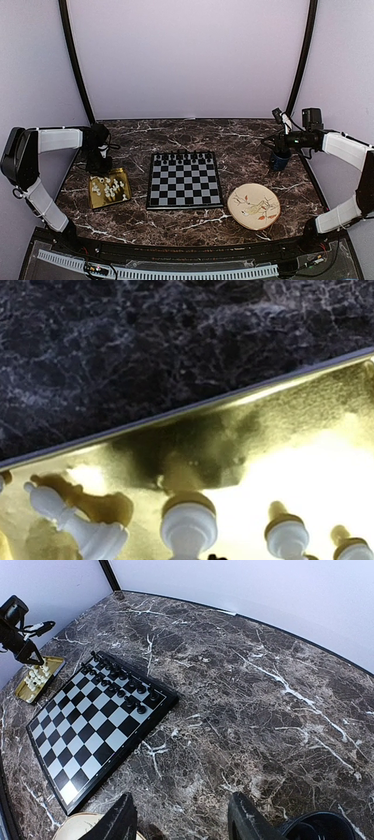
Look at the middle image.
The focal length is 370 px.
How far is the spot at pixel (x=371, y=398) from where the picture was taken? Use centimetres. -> 10.9 centimetres
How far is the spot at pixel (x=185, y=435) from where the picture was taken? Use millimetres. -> 113 millimetres
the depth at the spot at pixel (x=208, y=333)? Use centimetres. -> 10.4 centimetres
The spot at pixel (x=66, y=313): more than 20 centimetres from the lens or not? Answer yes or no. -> No
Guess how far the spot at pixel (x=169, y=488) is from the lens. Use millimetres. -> 120 millimetres
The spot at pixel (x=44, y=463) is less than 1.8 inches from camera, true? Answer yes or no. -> No
